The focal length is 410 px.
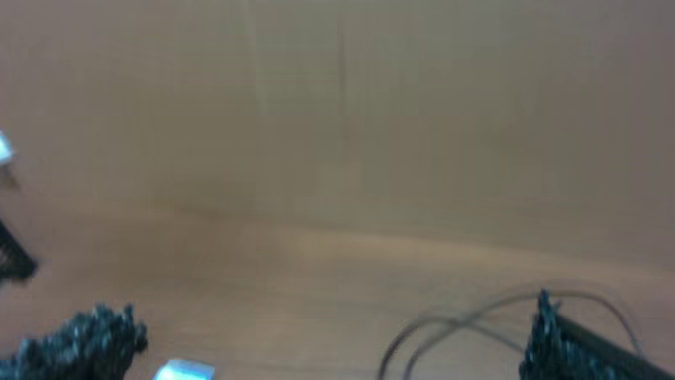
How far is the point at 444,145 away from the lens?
2.039 feet

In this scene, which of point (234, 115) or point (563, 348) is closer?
point (563, 348)

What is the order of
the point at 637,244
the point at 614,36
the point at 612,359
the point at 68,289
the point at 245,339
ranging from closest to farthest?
the point at 612,359 → the point at 614,36 → the point at 245,339 → the point at 637,244 → the point at 68,289

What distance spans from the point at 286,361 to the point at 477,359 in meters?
0.245

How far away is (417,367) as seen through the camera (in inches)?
20.62

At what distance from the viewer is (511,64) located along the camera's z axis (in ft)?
1.759

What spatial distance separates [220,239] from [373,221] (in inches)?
11.18

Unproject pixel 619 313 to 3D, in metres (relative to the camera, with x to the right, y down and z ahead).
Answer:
(0.385, 0.168, 0.566)

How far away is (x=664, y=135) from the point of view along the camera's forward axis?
53.3cm

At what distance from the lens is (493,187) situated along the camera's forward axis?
2.092ft

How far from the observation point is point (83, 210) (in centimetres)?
88.7

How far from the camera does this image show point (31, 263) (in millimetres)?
336

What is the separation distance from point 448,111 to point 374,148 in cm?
12.8

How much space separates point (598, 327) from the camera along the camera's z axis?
0.551 m

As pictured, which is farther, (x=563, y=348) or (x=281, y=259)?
(x=281, y=259)

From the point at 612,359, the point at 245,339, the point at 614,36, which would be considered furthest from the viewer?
the point at 245,339

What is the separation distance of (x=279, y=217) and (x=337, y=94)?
0.921ft

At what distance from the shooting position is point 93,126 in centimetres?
79.4

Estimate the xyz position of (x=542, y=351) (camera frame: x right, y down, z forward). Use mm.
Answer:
(45, 36, 92)

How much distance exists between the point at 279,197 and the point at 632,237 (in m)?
0.572

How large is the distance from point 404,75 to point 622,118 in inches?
11.37

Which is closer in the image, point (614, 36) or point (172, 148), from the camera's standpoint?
point (614, 36)

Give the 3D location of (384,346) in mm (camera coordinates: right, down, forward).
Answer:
(62, 208, 553)
